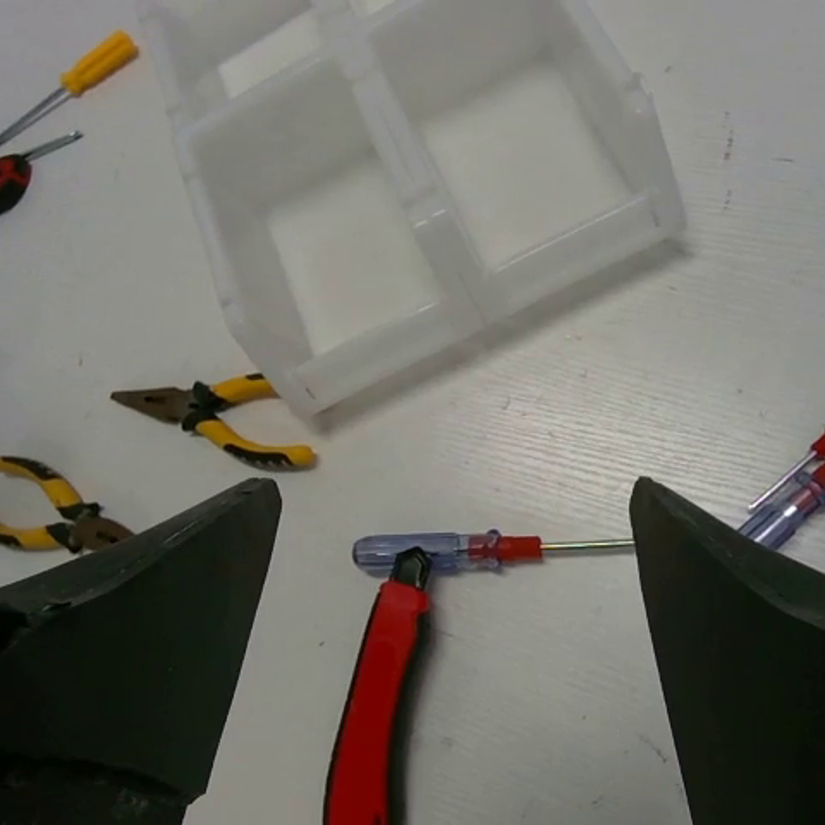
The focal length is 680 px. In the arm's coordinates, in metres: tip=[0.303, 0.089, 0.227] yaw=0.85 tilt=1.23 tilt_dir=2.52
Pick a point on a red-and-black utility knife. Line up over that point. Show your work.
Red-and-black utility knife: pixel (365, 789)
Spot straight below the gripper: (583, 585)
Error right in the image ≈ -0.107 m
Error up in the image ≈ -0.098 m
Image right, in the arm's axes = (cos(yaw), sin(yaw)) = (cos(0.85), sin(0.85)) = (0.660, 0.751)
Image up, in the arm's axes = (-sin(yaw), cos(yaw)) = (-0.751, 0.660)
Move = error right × image right + error up × image up = -0.107 × (0.660, 0.751) + (-0.098) × (-0.751, 0.660) = (0.003, -0.145) m
New position = tip + move = (0.303, 0.089) + (0.003, -0.145) = (0.306, -0.056) m
Length of the move = √(0.003² + (-0.145)²) = 0.145 m
Lined up before the move (within 0.02 m)? 0.145 ≥ 0.02, so no
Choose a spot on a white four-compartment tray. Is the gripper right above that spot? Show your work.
White four-compartment tray: pixel (406, 171)
Spot straight below the gripper: (583, 585)
Error right in the image ≈ -0.071 m
Error up in the image ≈ 0.202 m
Image right, in the arm's axes = (cos(yaw), sin(yaw)) = (cos(0.85), sin(0.85)) = (0.660, 0.751)
Image up, in the arm's axes = (-sin(yaw), cos(yaw)) = (-0.751, 0.660)
Move = error right × image right + error up × image up = -0.071 × (0.660, 0.751) + 0.202 × (-0.751, 0.660) = (-0.199, 0.080) m
New position = tip + move = (0.303, 0.089) + (-0.199, 0.080) = (0.104, 0.169) m
Length of the move = √((-0.199)² + 0.080²) = 0.214 m
Lined up (within 0.02 m)? 0.214 ≥ 0.02, so no
